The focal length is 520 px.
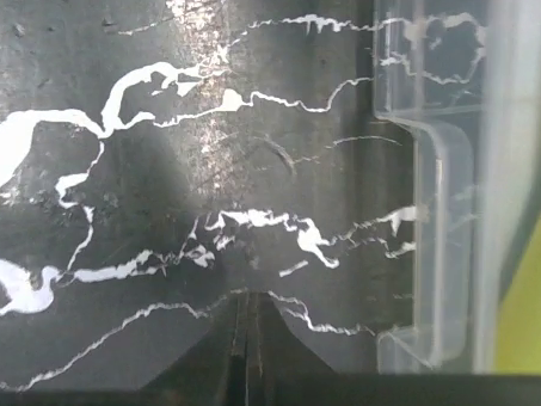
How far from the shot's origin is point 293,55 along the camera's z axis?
0.569 ft

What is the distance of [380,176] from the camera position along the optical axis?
0.19 meters

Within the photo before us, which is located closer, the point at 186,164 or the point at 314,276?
the point at 186,164

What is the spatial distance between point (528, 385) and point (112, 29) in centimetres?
15.3

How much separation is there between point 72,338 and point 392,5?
0.16m

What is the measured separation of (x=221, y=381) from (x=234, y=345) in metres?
0.02

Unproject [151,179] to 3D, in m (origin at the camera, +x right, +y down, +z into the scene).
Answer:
(-0.039, -0.007, 0.169)

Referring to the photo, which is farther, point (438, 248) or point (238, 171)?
point (438, 248)

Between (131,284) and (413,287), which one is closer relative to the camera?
(131,284)

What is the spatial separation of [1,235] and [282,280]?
96 mm

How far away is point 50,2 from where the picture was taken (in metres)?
0.15

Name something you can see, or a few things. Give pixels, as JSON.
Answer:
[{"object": "clear plastic box", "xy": [441, 184]}]

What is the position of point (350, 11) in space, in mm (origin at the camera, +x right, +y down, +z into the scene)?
(26, -63, 176)

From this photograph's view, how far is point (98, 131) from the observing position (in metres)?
0.16

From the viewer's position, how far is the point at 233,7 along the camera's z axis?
0.543 ft

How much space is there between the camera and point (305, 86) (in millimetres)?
177

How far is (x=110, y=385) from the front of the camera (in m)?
0.18

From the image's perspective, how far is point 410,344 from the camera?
21.1cm
